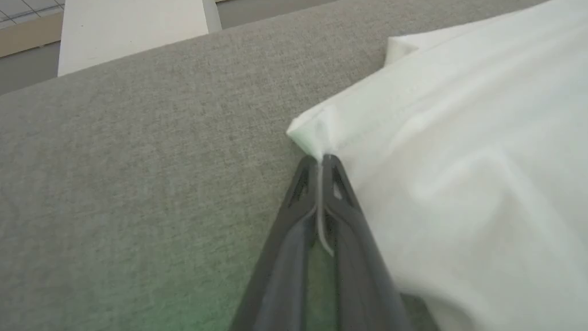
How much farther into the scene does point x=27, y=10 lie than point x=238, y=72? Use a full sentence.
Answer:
The range offset of point x=27, y=10 beyond point x=238, y=72 is 0.45 metres.
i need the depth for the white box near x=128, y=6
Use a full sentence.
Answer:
Along the camera's viewing axis, the white box near x=128, y=6 is 0.42 metres out.
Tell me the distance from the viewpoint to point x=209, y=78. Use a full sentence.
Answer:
Looking through the camera, point x=209, y=78 is about 0.11 metres away.
